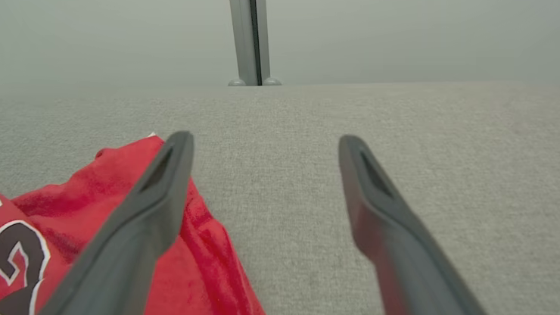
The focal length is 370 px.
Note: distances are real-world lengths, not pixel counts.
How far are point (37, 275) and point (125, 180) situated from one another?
0.065 m

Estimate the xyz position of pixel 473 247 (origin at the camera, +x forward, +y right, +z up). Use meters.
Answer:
(0.226, 0.114, -0.053)

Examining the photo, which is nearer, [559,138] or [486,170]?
[486,170]

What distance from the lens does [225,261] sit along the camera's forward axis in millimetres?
201

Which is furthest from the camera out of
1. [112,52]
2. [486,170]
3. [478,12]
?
[112,52]

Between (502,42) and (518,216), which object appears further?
(502,42)

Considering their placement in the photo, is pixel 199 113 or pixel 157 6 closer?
pixel 199 113

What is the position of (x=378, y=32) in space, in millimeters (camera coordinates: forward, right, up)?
(648, 176, 225)

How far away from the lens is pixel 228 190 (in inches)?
10.66

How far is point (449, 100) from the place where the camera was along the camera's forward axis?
37.8 centimetres

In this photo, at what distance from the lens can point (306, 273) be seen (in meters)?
0.215

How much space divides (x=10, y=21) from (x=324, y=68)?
2.057 feet

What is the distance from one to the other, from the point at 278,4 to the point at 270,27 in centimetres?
4.4

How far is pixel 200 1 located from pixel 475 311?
2.214 ft

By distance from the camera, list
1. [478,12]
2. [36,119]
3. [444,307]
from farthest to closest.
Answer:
[478,12], [36,119], [444,307]

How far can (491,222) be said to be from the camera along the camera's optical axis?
0.240m

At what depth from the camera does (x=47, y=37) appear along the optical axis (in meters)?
0.701

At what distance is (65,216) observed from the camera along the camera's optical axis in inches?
8.97

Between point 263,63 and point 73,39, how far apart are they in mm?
382

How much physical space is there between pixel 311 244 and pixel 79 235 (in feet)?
0.432

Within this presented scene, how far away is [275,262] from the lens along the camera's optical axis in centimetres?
22.2

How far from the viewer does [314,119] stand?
35.2 cm

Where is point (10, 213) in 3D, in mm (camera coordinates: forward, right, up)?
(203, -151, -31)
